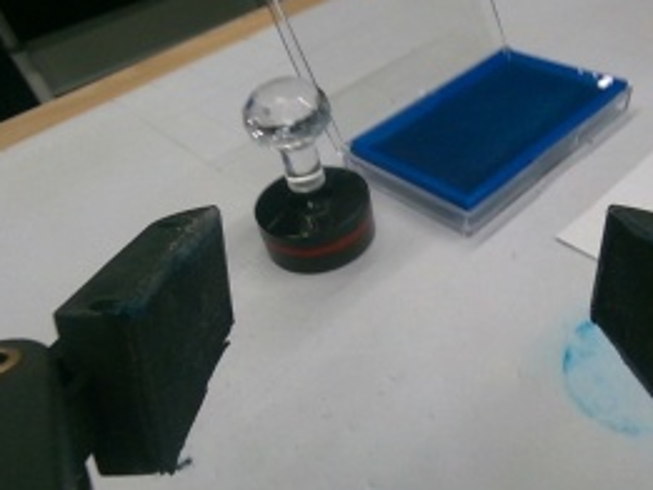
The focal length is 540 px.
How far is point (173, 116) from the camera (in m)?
0.365
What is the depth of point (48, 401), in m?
0.063
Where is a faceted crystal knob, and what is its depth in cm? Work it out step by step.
Position in the image: (286, 108)
Opposite edges: (286, 78), (286, 181)
Apparent size = 181 - 78 = 103 px
Real size ≈ 4.1 cm
Depth = focal length * real size / apparent size = 540 * 4.1 / 103 = 21.5 cm
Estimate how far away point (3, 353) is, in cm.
7.2
